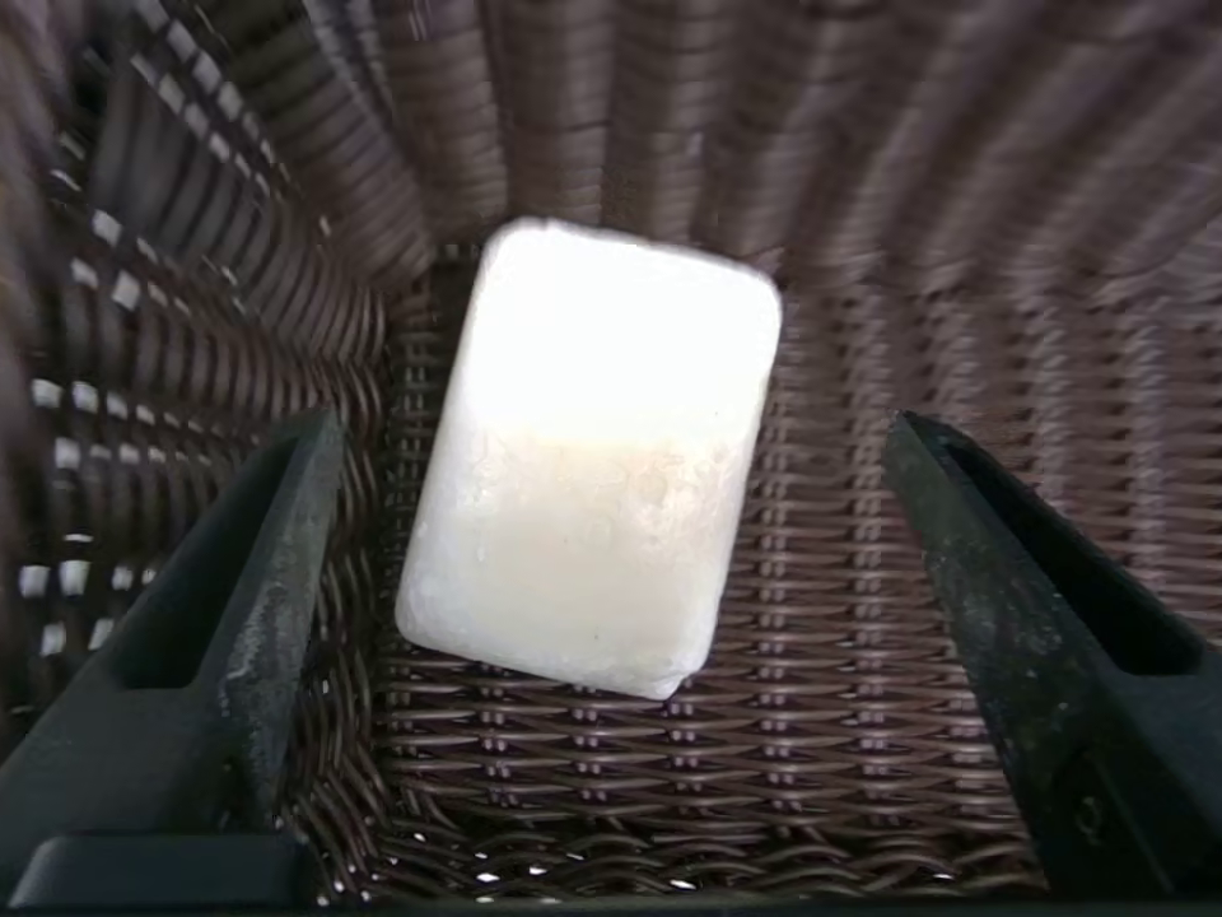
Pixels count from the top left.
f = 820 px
The white block — depth in cm? Leave out the unit.
Answer: 15.5
Distance of the dark basket from the lens in cm? Leave out the unit.
Answer: 18.1
Grasp planning: width of the white block in cm? Leave out the unit.
Answer: 6.0
